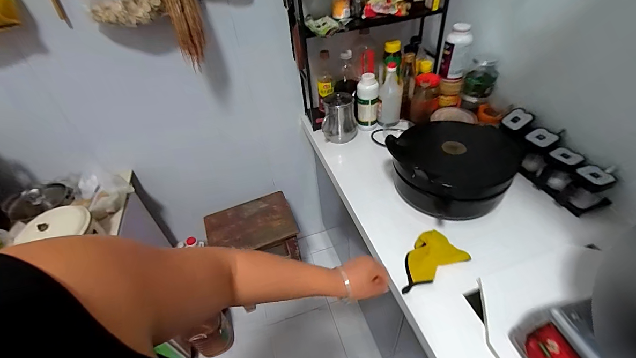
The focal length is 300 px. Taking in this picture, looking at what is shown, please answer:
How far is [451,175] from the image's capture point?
0.716 meters

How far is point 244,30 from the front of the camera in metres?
1.011

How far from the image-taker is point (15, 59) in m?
0.827

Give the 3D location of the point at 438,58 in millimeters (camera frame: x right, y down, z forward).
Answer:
(433, -435, 1070)

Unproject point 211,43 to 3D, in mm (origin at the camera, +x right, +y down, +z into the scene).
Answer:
(-368, -468, 1028)

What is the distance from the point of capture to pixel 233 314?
56.46 inches

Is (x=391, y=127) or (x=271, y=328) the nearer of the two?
(x=391, y=127)

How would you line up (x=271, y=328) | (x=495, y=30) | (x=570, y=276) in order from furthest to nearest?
1. (x=271, y=328)
2. (x=495, y=30)
3. (x=570, y=276)

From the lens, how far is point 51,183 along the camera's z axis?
1.029 metres

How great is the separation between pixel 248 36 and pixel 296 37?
0.216 m

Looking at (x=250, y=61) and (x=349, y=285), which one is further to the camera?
(x=250, y=61)

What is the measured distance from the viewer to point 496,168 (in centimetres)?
69.8

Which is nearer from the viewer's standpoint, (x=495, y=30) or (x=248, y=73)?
(x=495, y=30)

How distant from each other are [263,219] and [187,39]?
71.4 centimetres

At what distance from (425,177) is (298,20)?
2.005 feet

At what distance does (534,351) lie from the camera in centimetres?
49.3

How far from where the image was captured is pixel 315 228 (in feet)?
5.714

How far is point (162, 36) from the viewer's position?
0.859 metres

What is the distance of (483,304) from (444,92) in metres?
0.743

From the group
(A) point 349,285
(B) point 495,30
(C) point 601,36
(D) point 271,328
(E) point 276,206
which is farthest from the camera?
(D) point 271,328

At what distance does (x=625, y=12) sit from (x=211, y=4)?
1.075 metres

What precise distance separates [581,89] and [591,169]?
25.0cm

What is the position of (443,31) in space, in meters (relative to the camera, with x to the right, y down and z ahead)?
(0.445, -0.523, 1.053)
